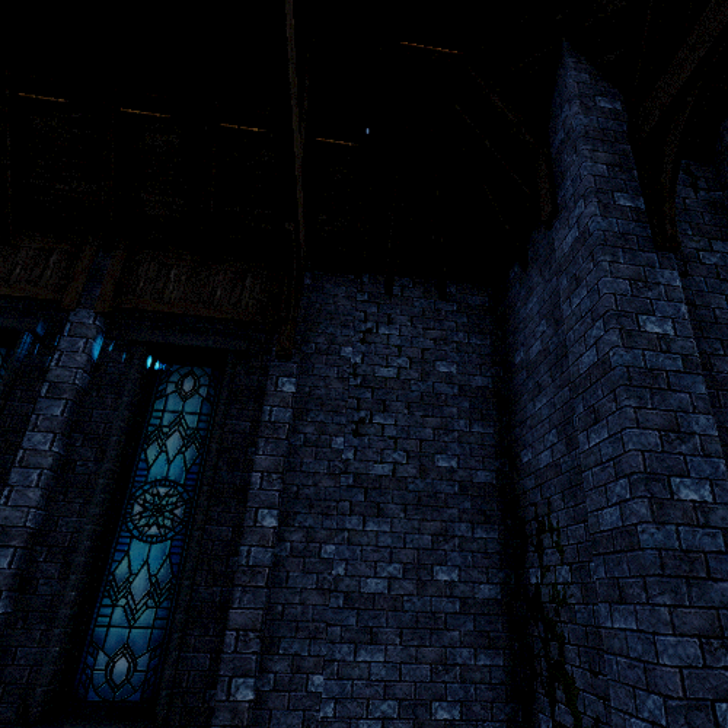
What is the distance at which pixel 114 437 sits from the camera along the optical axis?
664 cm

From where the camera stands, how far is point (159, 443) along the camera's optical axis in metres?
7.00

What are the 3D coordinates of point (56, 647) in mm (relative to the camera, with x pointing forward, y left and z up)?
(5503, 3604, -3348)

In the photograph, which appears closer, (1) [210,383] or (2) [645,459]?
(2) [645,459]

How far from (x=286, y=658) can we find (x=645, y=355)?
5221mm

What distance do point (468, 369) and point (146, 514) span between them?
520 cm

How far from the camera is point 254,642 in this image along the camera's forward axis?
549 centimetres

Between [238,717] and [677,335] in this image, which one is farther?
[238,717]

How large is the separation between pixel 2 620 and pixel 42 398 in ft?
9.09

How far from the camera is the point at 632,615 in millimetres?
3258

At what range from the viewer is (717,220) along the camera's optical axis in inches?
203

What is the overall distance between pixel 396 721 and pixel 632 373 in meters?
4.81

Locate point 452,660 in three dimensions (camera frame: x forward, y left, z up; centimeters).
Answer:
(559, -112, -375)

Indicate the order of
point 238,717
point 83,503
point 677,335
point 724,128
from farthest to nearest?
point 83,503
point 724,128
point 238,717
point 677,335

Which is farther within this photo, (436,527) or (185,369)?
(185,369)

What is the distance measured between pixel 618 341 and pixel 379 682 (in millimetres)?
4791

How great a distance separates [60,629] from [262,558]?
2.42 m

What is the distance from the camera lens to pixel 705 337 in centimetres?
443

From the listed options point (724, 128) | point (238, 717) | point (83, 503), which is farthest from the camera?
point (83, 503)

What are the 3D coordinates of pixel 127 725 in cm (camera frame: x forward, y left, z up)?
(523, 269, -414)

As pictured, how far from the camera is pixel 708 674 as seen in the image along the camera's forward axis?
9.32 feet

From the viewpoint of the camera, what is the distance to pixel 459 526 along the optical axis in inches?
250

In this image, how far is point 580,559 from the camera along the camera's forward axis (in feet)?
15.0
